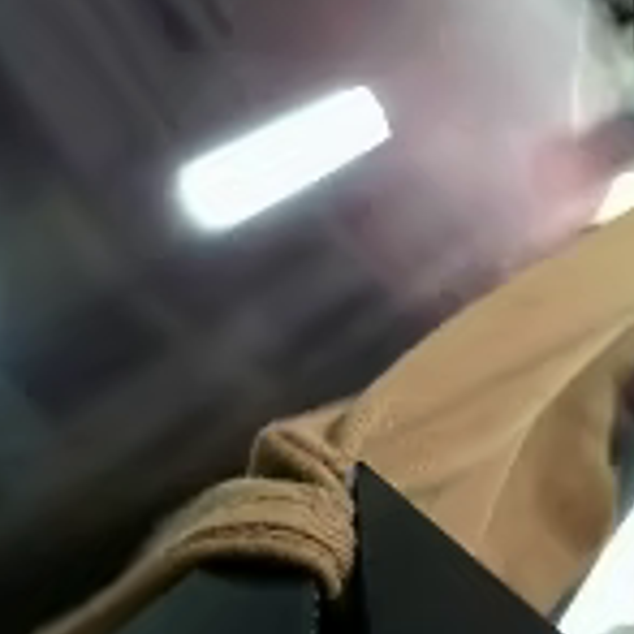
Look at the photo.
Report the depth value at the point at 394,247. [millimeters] around 720 millimetres
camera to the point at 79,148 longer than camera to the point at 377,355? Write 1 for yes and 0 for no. 0
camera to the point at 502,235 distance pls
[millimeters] around 820 millimetres
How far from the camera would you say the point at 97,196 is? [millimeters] around 563 millimetres
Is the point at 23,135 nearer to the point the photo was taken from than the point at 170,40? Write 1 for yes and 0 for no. 1
